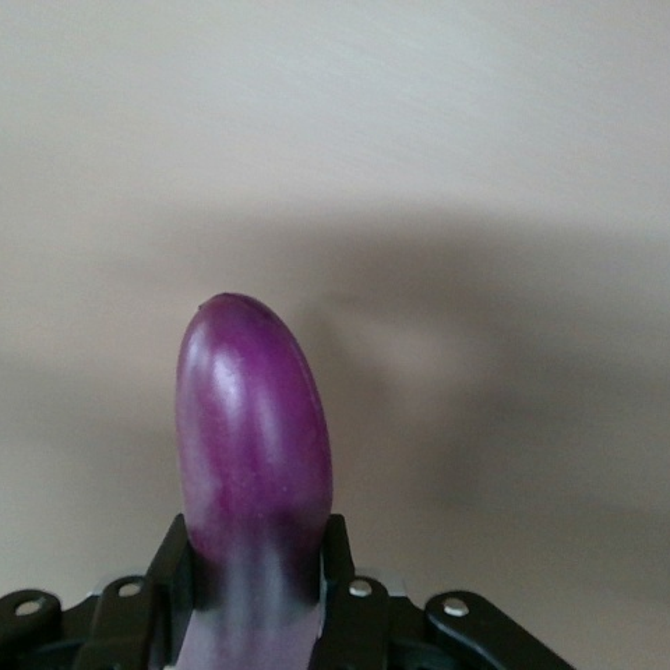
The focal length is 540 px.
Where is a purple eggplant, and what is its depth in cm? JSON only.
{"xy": [254, 452], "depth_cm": 12.1}
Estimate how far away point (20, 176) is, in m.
0.202
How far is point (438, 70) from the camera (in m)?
0.167
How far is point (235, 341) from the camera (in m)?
0.123
